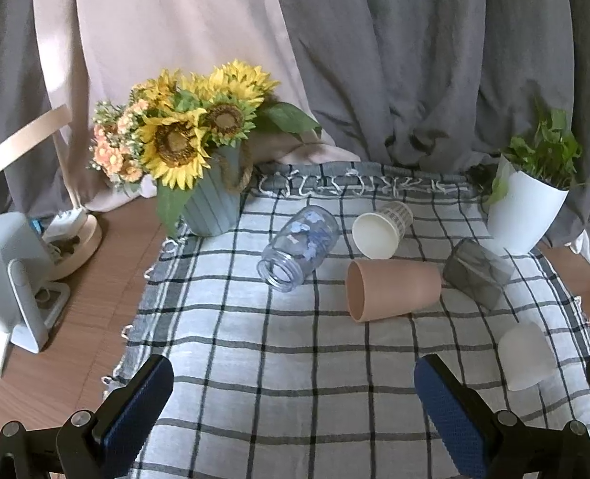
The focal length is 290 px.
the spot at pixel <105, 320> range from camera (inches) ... 14.2
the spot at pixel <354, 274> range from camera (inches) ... 13.9
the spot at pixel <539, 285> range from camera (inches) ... 14.4
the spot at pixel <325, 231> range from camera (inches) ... 15.5
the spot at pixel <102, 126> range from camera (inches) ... 11.5
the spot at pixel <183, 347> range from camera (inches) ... 12.7
